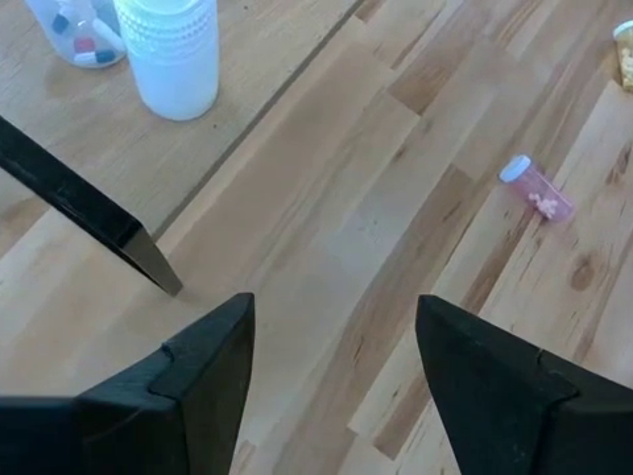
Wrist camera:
Q1. If the pink bottle located at column 520, row 173 and the white bottle located at column 168, row 27 were lined up directly in front of the lens without changing how far each is from it, which would stay fully visible, the white bottle located at column 168, row 27 or the pink bottle located at column 520, row 173?
A1. the white bottle

Q2. Looking from the camera, where would a wedge on the white bottle located at column 168, row 27 stop it from drifting sideways into the pink bottle located at column 520, row 173, right or left?
A2. right

Q3. From the viewpoint of someone facing the lens, which side is the pink bottle located at column 520, row 173 on when compared to the white bottle located at column 168, row 27, right or left?
A3. left

Q4. If someone said the white bottle located at column 168, row 27 is farther from the camera than the pink bottle located at column 520, row 173, would they be wrong or right?
A4. wrong

